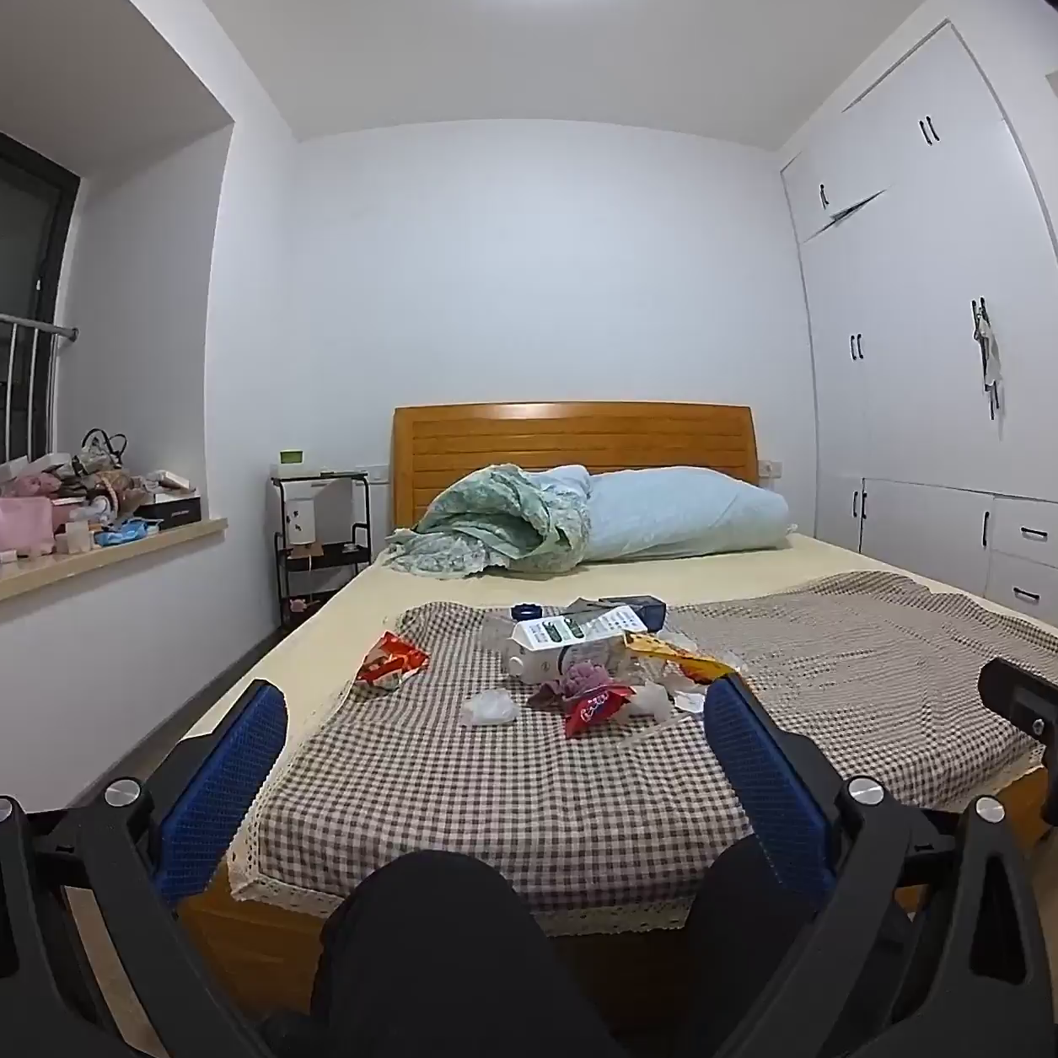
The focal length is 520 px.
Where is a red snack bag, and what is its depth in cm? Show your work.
Location: (599, 703)
Opposite edges: (566, 720), (631, 688)
Span in pixels = √((631 − 566)² + (720 − 688)²) = 72 px
Actual span ≈ 8.6 cm
Depth = focal length × actual span ÷ span in pixels = 520 × 8.6 ÷ 72 = 62.1 cm
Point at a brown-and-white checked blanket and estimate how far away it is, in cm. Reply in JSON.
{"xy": [867, 665], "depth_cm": 69.8}
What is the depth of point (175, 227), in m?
1.49
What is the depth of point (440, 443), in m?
2.31
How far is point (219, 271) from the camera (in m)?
1.59
